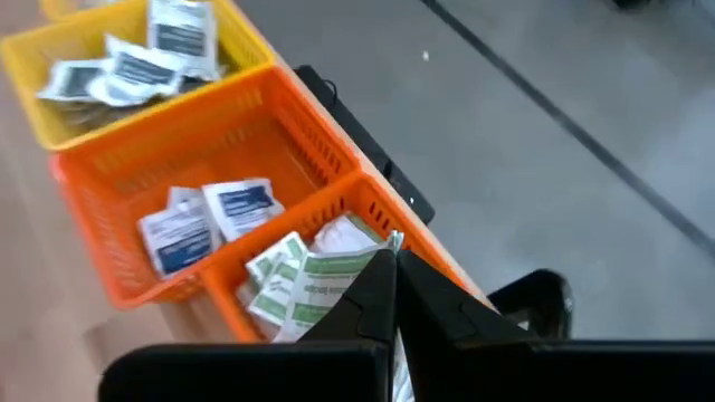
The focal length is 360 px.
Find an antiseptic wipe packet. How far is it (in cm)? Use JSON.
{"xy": [244, 206], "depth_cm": 24.9}
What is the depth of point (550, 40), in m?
1.796
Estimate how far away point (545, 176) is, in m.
1.392
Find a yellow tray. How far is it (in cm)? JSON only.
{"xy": [68, 40], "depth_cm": 26.2}
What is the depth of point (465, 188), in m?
1.329
